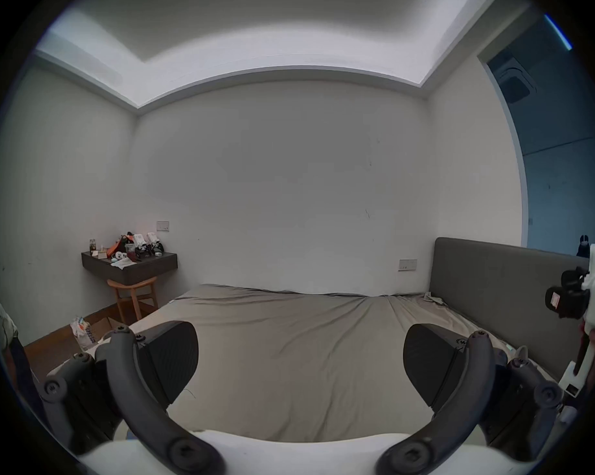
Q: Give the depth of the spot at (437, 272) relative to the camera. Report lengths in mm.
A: 1195 mm.
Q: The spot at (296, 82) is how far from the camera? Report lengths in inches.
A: 49.1 in.
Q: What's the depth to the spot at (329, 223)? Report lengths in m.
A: 1.338 m.
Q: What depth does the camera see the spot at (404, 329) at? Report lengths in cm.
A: 81.5 cm.
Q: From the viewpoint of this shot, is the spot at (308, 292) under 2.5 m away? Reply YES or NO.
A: YES.
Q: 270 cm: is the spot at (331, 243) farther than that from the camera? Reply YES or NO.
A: NO.
